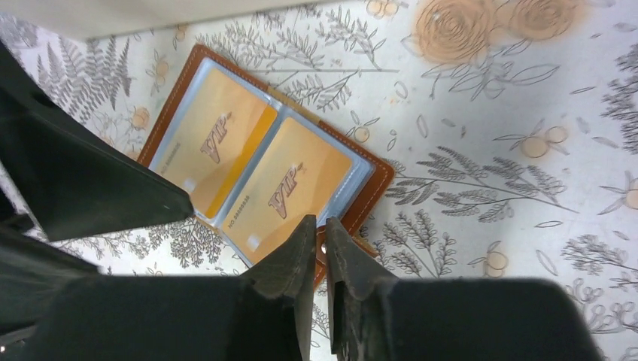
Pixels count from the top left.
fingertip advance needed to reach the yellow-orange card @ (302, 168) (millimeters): 47
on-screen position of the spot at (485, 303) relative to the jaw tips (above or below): below
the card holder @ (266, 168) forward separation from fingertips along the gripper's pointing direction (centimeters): 5.3
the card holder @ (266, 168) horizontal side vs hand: left
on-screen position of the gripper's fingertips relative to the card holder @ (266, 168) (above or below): below
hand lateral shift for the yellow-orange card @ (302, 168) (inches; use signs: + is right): -0.4
